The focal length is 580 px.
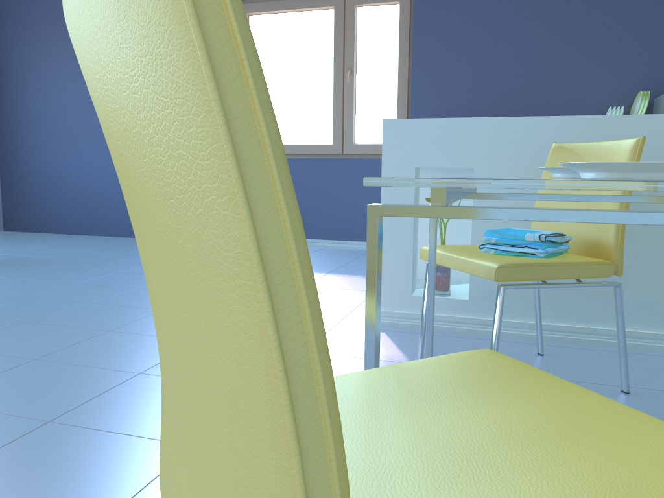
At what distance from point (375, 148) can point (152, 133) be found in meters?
4.31

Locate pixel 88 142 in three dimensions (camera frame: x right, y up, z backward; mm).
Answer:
(-2197, 962, -5188)

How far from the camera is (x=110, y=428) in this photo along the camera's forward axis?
4.38 feet

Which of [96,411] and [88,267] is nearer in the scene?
[96,411]

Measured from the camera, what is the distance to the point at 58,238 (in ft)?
16.7

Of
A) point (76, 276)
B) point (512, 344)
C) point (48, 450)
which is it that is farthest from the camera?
point (76, 276)

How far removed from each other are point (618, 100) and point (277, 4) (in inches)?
104

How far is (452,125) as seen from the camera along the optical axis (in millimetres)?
2103

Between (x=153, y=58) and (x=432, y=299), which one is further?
(x=432, y=299)

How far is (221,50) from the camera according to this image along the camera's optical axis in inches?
7.4

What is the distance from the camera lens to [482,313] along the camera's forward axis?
84.7 inches

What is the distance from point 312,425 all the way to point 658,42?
4.39 meters

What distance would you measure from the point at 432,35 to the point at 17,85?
383cm

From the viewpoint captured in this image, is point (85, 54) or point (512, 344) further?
point (512, 344)

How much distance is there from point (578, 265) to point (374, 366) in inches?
35.0

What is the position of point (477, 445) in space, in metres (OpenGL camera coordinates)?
(0.12, -0.16, -0.47)

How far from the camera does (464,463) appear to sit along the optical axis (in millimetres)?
440

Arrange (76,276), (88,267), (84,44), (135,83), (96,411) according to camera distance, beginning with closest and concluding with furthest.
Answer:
(135,83) → (84,44) → (96,411) → (76,276) → (88,267)

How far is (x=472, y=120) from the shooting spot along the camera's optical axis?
208 cm

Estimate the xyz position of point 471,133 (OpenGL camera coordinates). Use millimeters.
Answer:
(505, 420, -2087)

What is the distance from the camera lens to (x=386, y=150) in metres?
2.19

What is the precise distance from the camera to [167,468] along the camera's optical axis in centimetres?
41

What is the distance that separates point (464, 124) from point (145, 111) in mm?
1977
